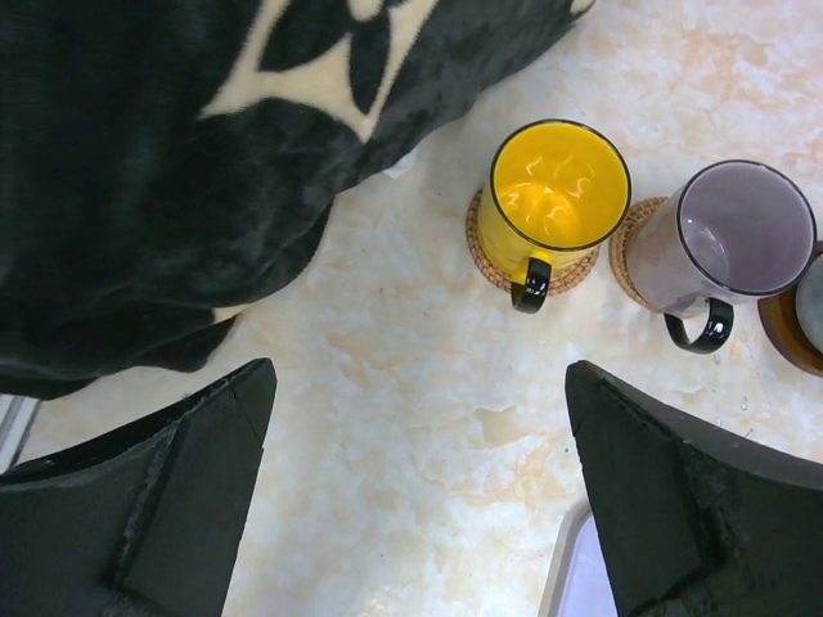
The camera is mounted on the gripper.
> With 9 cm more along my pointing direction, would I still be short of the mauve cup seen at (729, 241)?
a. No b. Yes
b. Yes
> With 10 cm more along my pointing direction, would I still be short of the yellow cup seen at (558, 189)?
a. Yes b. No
a. Yes
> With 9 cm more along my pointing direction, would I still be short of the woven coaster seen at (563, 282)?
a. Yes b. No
a. Yes
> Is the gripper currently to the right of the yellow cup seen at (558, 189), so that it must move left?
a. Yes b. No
b. No
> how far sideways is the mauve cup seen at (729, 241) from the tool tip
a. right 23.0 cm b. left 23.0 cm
a. right 23.0 cm
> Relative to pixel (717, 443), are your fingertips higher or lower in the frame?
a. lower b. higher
b. higher
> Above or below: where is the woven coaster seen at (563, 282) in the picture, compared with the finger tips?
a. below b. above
b. above
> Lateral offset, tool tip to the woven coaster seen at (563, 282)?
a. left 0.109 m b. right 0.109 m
b. right 0.109 m
